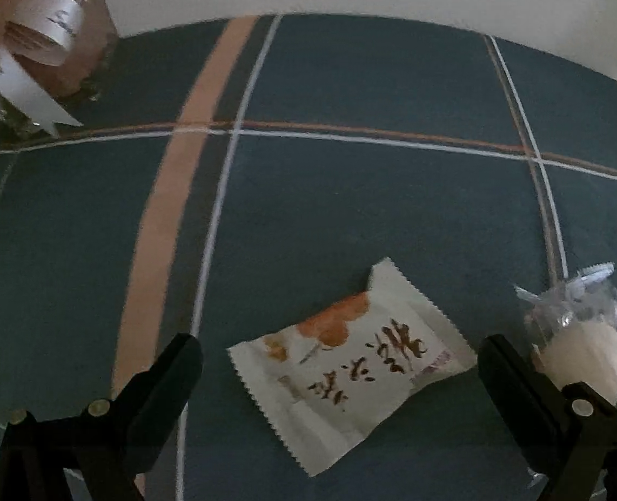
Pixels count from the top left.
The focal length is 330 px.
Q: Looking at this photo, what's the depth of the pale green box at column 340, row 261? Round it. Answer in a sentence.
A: I can't find the pale green box in this picture.
Q: The white snack packet at column 350, row 369 and point column 169, row 86: how much farther off is the second one? Round it. Answer in a sentence.
A: Taking the white snack packet at column 350, row 369 as the reference, point column 169, row 86 is farther away by 9 cm.
Q: What's the camera depth reading for the blue checked tablecloth at column 367, row 196? Round it. Answer in a sentence.
A: The distance from the camera to the blue checked tablecloth at column 367, row 196 is 17 cm.
